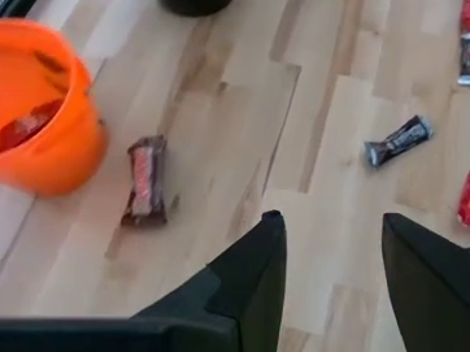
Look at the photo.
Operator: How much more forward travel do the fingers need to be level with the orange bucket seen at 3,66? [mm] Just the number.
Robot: 319
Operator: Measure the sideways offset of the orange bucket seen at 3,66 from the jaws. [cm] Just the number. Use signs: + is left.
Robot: 30.1
